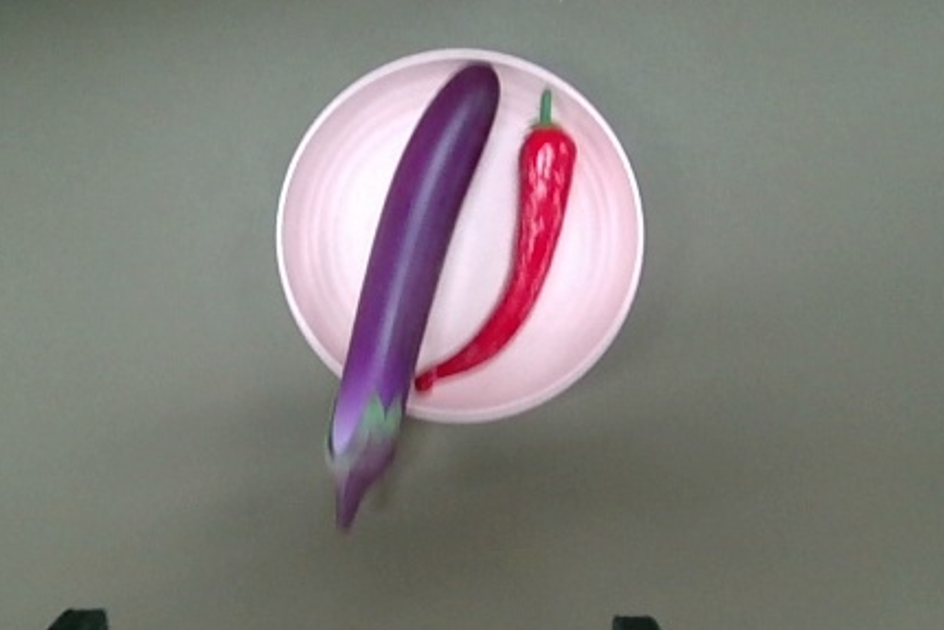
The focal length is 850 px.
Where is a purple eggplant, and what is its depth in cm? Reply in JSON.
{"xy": [442, 156], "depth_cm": 44.0}
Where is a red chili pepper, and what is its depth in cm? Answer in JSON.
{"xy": [549, 152], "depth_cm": 45.3}
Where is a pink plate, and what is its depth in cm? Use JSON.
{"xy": [350, 152], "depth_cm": 47.2}
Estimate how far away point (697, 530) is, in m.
0.489
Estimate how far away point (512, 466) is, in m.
0.490
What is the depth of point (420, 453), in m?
0.491
